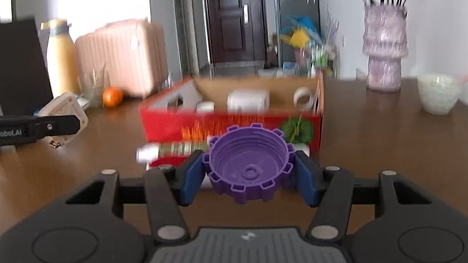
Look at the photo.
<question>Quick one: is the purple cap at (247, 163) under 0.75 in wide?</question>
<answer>No</answer>
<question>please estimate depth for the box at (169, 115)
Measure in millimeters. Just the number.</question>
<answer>442</answer>
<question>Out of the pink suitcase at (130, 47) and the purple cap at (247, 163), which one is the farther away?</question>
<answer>pink suitcase</answer>
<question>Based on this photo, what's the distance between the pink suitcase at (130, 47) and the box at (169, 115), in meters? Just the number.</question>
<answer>0.404</answer>
